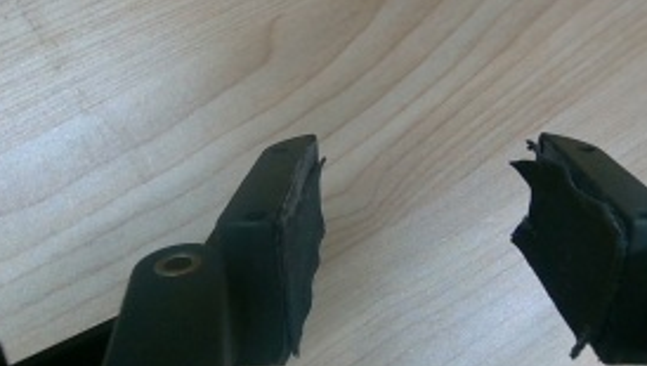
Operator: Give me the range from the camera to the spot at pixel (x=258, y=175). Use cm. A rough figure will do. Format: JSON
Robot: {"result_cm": 9}
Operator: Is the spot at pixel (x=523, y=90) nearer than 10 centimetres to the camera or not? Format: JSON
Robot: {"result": false}
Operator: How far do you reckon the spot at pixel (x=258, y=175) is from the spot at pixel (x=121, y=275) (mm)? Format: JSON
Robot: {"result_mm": 95}
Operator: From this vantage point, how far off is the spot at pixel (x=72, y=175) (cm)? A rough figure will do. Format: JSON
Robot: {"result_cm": 17}
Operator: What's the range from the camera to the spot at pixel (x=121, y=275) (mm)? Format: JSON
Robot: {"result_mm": 169}
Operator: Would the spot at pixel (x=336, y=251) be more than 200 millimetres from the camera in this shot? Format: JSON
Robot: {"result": false}
